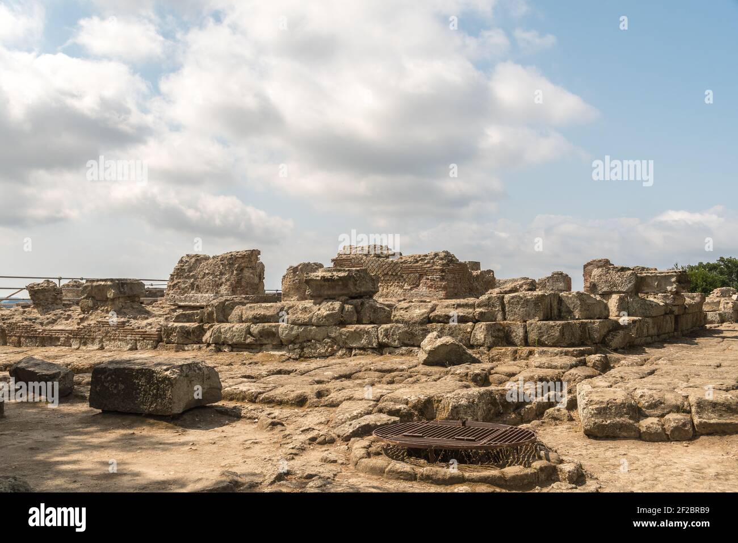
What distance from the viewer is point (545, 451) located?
16.4 feet

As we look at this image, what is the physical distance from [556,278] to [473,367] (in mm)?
18282

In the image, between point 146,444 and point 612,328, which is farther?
point 612,328

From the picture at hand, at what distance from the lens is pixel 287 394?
7.07 metres

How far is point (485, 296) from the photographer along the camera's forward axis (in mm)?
9445

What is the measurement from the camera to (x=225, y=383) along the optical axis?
788 cm

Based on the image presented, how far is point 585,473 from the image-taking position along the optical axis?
4.67m

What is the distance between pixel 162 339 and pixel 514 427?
8311mm

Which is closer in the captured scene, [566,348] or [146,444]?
[146,444]

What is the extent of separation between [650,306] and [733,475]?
7.00m

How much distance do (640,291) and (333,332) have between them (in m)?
8.49

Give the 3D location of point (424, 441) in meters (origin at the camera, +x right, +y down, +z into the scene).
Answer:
(0.48, 1.47, 4.80)

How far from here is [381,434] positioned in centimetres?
523

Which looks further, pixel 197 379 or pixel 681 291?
pixel 681 291

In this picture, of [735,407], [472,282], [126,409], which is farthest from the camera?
[472,282]

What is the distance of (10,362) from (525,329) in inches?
364

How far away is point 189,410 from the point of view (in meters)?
6.65

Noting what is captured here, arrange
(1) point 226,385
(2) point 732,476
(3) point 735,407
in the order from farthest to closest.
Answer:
(1) point 226,385
(3) point 735,407
(2) point 732,476

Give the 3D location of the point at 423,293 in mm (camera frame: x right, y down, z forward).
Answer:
(1687, 680, 17234)

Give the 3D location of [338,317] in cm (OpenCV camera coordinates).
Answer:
(-53, 81, 972)

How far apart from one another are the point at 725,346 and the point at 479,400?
6.94 m

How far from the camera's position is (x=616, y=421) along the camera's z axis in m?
5.68

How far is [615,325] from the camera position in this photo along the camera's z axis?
30.5ft
